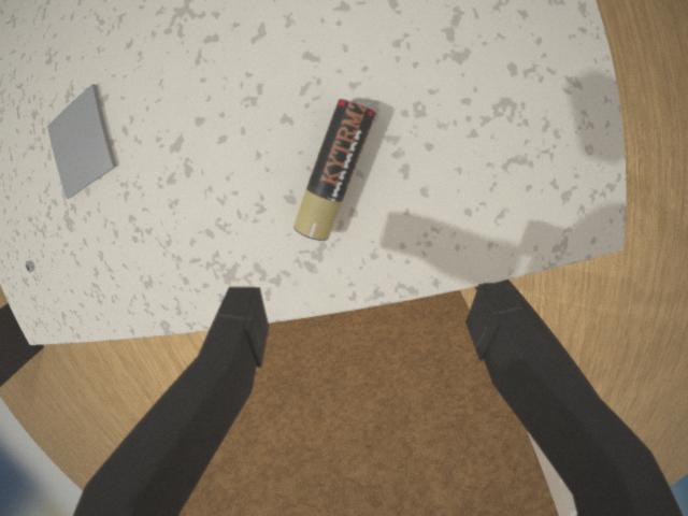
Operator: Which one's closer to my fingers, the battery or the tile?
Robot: battery
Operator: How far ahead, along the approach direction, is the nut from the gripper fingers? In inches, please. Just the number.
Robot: 3.2
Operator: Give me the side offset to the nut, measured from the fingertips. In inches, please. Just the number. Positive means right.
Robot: -11.7
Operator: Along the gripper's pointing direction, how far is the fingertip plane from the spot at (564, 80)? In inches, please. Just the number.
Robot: 3.2
